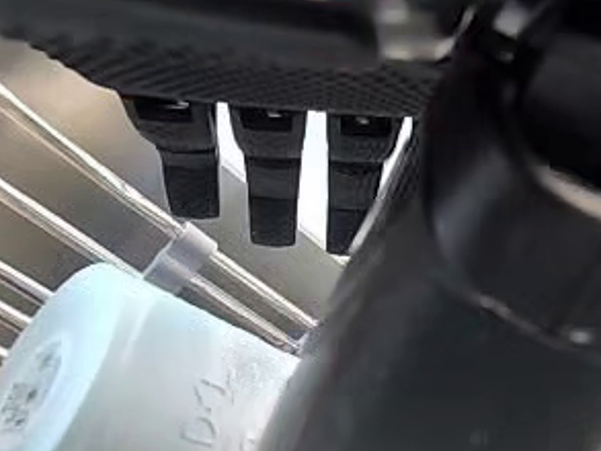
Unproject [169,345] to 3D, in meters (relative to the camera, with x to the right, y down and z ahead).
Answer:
(-0.032, 0.030, 0.160)

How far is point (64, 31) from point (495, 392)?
0.180 feet

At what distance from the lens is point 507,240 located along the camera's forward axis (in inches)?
2.10

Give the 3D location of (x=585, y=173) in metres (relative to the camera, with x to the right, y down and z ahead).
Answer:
(0.028, -0.005, 0.058)

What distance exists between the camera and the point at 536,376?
0.059 metres

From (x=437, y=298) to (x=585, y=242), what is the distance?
1.5cm

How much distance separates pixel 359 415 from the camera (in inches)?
2.65

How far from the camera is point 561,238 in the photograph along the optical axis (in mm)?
52

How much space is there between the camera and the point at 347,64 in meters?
0.063

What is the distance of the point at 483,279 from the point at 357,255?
20mm

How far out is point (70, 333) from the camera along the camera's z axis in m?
0.168

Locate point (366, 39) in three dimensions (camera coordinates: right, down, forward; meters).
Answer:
(0.006, -0.017, 0.059)

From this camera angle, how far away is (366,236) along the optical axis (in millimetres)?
72

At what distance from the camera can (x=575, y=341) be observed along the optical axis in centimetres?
5.7

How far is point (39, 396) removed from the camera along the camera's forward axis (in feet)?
0.527

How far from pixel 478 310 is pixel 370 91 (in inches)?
1.46
